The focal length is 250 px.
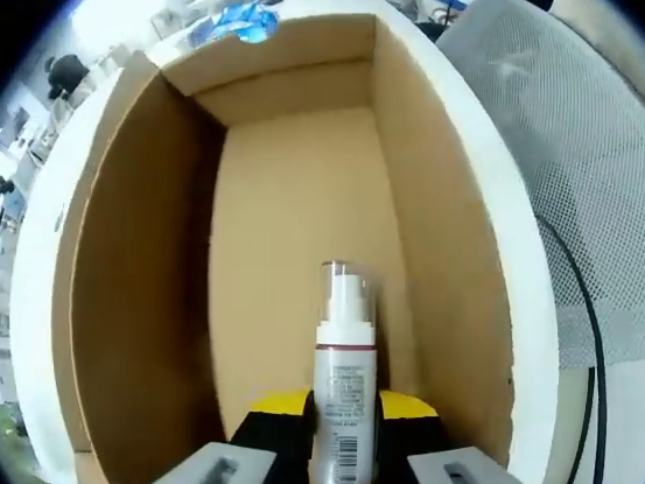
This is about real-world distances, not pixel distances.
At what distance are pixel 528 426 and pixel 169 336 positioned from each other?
0.25 m

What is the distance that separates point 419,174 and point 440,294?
0.05 m

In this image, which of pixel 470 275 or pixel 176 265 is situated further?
pixel 176 265

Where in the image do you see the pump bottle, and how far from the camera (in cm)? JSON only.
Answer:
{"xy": [342, 383], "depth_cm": 8.8}

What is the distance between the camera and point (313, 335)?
0.13m

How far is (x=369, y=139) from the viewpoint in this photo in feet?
0.57

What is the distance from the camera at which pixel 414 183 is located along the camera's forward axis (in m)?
0.11

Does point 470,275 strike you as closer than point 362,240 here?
Yes

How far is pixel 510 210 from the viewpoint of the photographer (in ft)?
0.48

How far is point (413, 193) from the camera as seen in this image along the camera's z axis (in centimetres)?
11.0

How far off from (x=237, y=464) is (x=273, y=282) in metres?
0.11

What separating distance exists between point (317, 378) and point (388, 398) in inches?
1.27

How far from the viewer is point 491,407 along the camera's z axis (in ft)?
0.15

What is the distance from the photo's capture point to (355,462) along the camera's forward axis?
0.07 metres

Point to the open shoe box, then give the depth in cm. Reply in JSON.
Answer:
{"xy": [299, 208], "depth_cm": 15.8}

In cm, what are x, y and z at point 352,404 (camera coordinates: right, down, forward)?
(1.1, 6.4, 8.2)

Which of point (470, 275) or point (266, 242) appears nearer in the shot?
point (470, 275)

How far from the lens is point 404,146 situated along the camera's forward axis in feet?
0.37

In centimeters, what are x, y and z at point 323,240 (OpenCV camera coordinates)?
(0.1, -0.1, 14.8)
